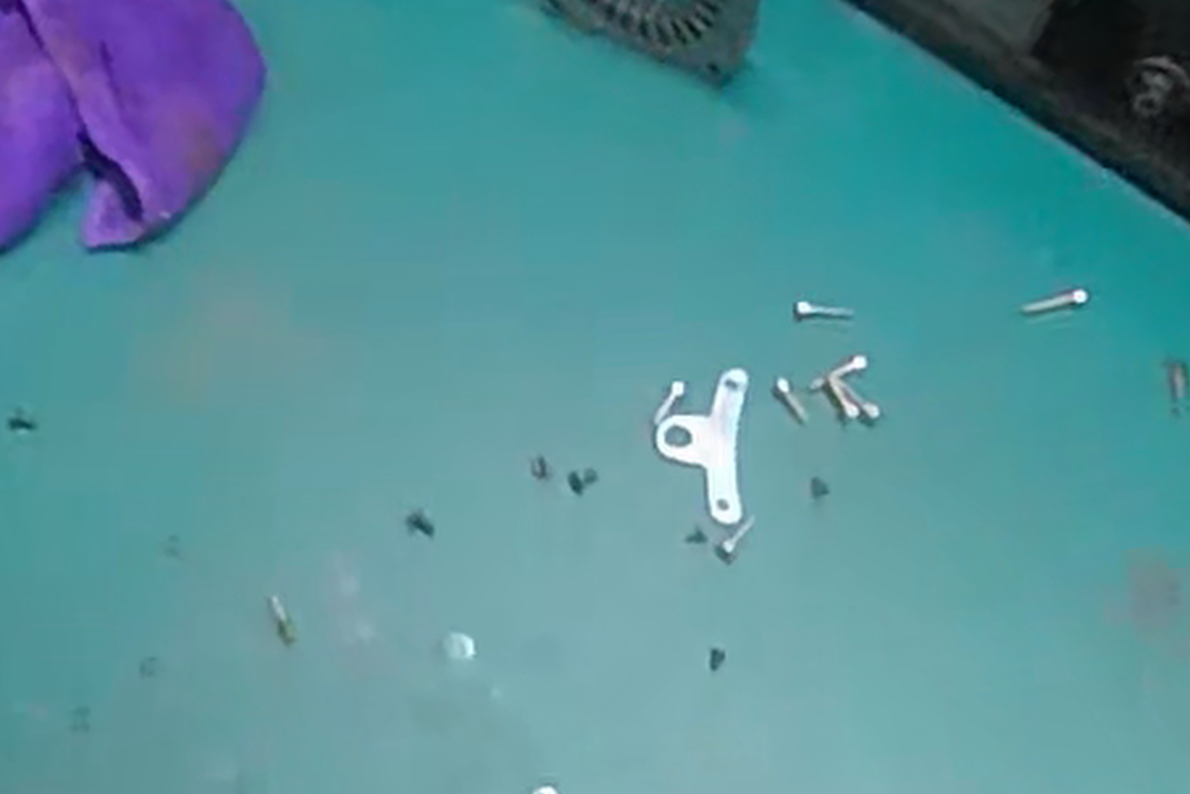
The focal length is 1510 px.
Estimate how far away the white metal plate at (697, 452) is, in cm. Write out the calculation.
Endpoints: (732, 368), (725, 528)
True span ≈ 5.8 cm
Span in the image = √((732 − 725)² + (528 − 368)²) = 160 px
Distance = focal length × true span / span in the image = 1510 × 5.8 / 160 = 54.7 cm
